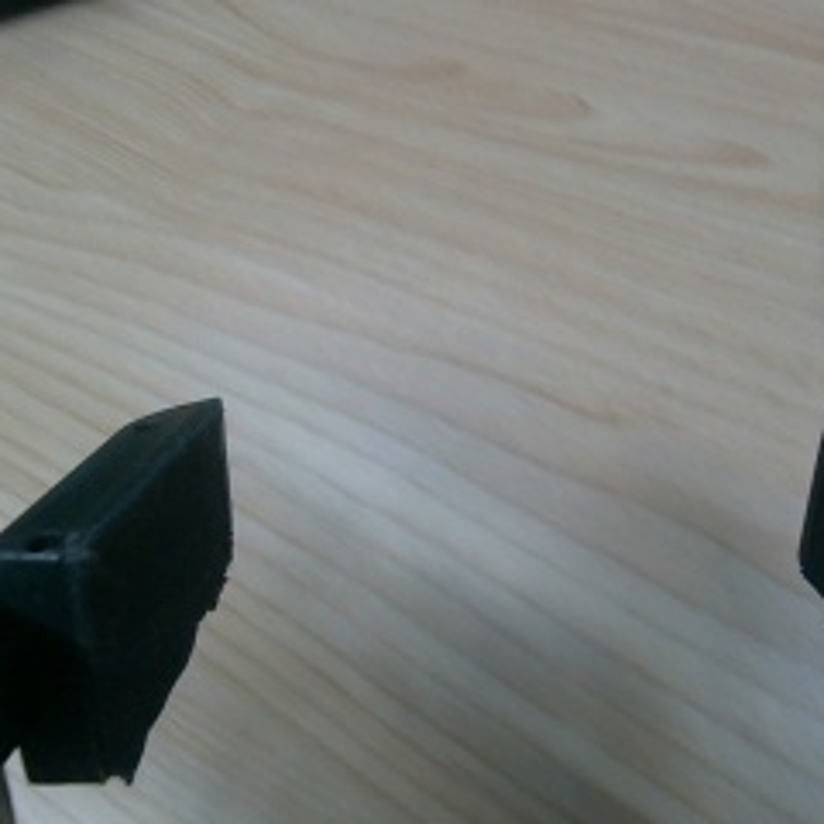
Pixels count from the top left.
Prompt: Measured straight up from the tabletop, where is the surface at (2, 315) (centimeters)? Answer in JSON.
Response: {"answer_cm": 0.0}

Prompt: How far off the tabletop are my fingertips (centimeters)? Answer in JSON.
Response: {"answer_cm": 3.3}

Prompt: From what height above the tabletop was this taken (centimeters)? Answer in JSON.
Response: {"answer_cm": 13.1}

